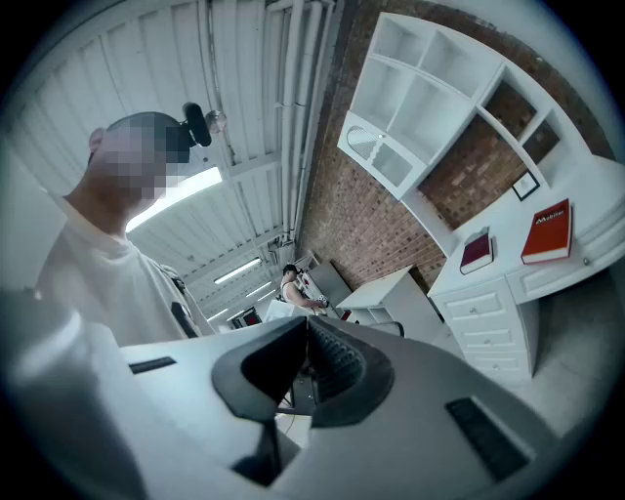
> Say how far the spot at pixel x=233, y=176 is from the spot at pixel x=247, y=258.
1: 80.2ft
2: 8.2ft
3: 17.6ft
4: 37.6ft
2
> How far from the camera would you say the spot at pixel x=374, y=340 is?
0.2ft
> What's the depth to the spot at pixel x=230, y=250?
1: 26.9ft
2: 16.7ft
3: 10.4ft
4: 6.5ft
3
> Estimate the distance from the camera to the spot at pixel x=387, y=191.
1: 1.0ft
2: 4.1ft
3: 2.0ft
4: 8.5ft
2
> I'd like the distance from the camera to the spot at pixel x=343, y=351.
0.2ft
> Given the spot at pixel x=247, y=258 and the spot at pixel x=203, y=262, return the one closer to the camera.
1: the spot at pixel x=247, y=258
2: the spot at pixel x=203, y=262
2
> Please tell me the depth of the spot at pixel x=233, y=176 as seen from the camera.
1: 10.3ft
2: 5.2ft
2
